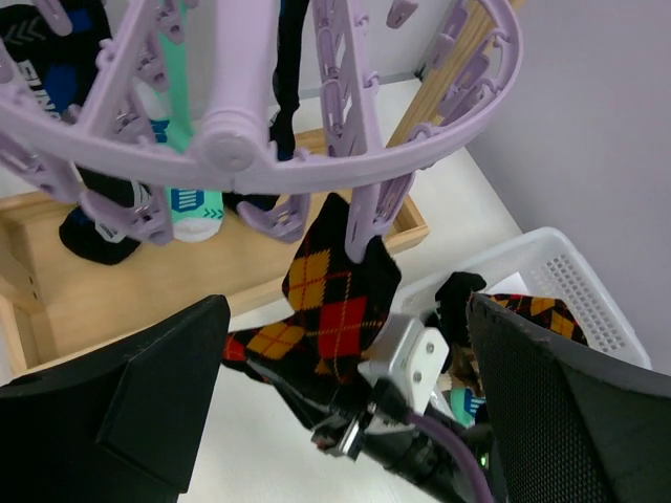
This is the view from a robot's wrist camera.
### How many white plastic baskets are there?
One

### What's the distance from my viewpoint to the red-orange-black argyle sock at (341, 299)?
About 9.6 inches

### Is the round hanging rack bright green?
No, it's pale purple

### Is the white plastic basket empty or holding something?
Holding something

